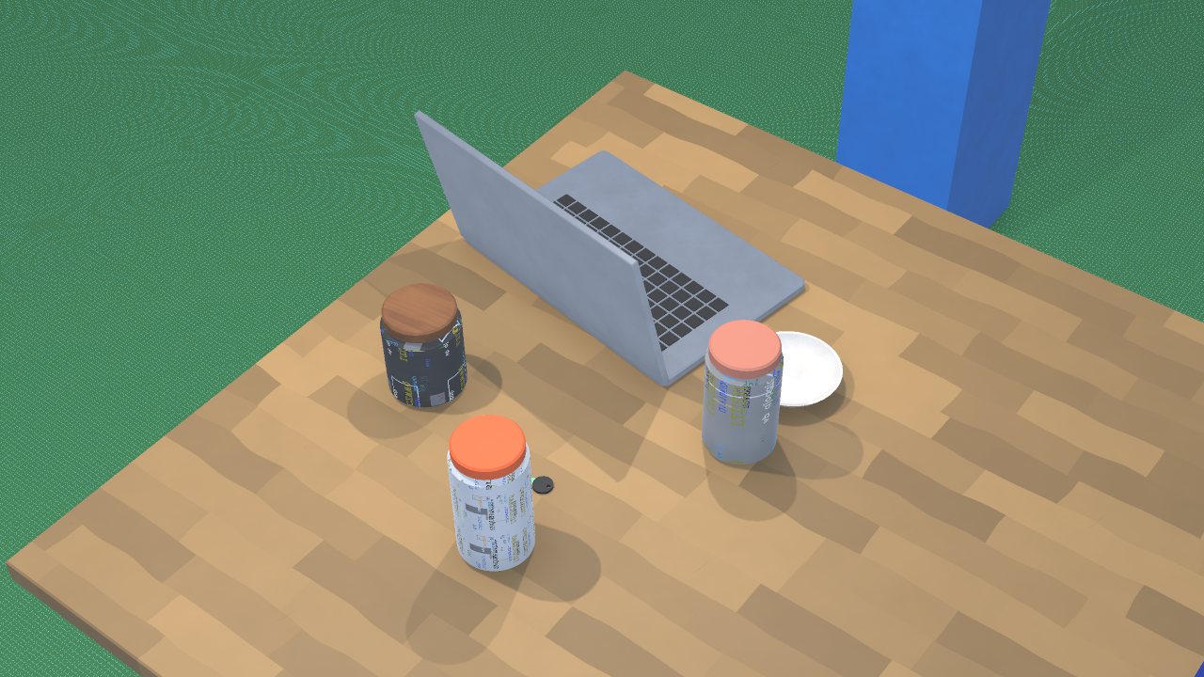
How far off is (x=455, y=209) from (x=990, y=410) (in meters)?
0.624

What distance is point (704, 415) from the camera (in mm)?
1682

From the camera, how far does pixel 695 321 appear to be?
182.6 centimetres

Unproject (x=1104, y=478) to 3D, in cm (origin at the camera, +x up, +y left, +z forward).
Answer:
(-13.9, -50.1, 167.8)

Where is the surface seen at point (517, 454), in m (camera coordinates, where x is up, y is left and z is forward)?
(-0.104, 0.076, 1.513)

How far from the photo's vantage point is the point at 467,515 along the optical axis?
5.081 ft

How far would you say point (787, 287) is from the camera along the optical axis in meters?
1.864

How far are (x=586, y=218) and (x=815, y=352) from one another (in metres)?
0.329

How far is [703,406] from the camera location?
1684mm

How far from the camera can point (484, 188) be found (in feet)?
5.798

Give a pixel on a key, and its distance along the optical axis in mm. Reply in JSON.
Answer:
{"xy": [542, 484], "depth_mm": 1677}

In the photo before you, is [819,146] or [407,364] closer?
[407,364]

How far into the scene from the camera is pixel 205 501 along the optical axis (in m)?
1.671

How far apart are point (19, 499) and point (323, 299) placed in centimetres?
65.4

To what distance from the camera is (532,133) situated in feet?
11.383

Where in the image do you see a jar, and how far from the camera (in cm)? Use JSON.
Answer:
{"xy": [491, 492], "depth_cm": 151.7}

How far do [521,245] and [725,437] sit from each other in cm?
31.8

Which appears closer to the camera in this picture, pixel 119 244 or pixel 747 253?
pixel 747 253

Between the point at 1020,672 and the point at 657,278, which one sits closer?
the point at 1020,672
